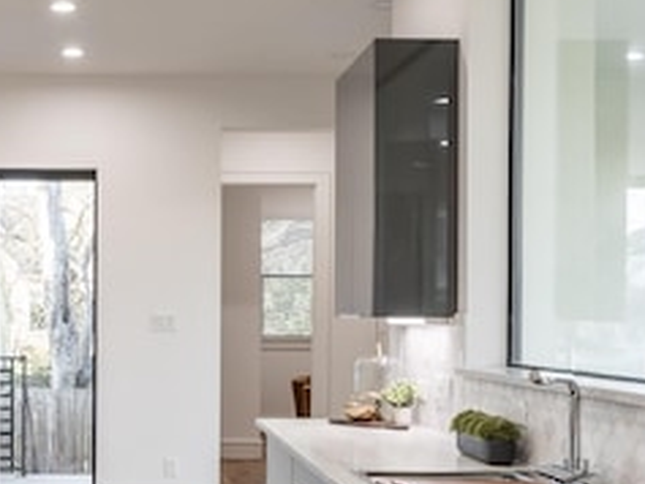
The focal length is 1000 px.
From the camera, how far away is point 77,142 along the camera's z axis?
6.89m

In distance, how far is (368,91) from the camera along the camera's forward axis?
13.7 feet

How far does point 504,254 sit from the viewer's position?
404cm

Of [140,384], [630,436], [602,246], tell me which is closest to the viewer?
[630,436]

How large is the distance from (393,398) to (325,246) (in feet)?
14.5

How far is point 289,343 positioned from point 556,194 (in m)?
6.27

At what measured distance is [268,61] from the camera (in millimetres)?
6751

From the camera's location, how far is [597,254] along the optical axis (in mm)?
3440

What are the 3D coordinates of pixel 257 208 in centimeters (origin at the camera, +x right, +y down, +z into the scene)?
(-64, -32, 962)

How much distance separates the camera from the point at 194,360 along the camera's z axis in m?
6.91

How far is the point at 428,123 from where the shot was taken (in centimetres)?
414

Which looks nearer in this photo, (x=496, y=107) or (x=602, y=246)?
(x=602, y=246)

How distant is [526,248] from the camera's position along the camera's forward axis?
3.97 meters

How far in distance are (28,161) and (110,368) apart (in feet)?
5.08

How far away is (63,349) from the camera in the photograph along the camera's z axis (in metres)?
6.90

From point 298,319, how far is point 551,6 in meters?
6.27

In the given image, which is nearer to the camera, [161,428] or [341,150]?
[341,150]

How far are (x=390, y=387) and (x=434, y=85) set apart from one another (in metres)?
1.34

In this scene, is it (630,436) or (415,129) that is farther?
(415,129)

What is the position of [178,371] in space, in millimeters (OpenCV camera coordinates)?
(-1001, 897, 6885)

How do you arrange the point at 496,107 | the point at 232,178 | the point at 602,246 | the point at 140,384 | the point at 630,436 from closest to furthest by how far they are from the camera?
the point at 630,436, the point at 602,246, the point at 496,107, the point at 140,384, the point at 232,178

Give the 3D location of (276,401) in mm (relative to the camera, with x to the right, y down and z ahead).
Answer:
(-460, 1552, 9783)

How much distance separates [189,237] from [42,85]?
148 centimetres
